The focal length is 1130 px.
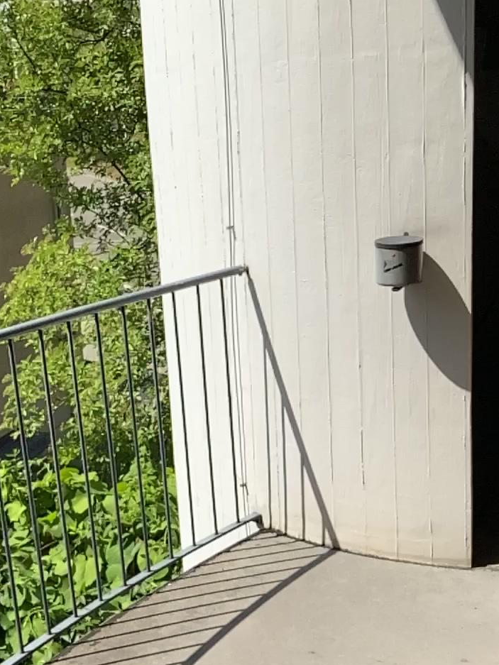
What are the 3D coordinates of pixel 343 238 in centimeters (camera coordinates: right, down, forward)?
(32, -32, 387)

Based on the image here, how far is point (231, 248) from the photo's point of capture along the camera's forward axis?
4.24m

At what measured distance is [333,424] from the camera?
158 inches

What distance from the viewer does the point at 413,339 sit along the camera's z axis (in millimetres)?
3808

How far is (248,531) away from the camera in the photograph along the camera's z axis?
14.1ft

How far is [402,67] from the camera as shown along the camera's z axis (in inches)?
144

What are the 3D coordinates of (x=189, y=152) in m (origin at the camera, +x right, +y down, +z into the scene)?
(-0.23, -0.68, 4.39)

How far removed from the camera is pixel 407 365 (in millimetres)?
3834

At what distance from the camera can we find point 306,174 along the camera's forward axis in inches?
154

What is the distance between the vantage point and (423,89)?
3.63 metres

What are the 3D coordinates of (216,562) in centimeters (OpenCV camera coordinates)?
(-12, 83, 402)

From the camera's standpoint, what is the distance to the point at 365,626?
350cm
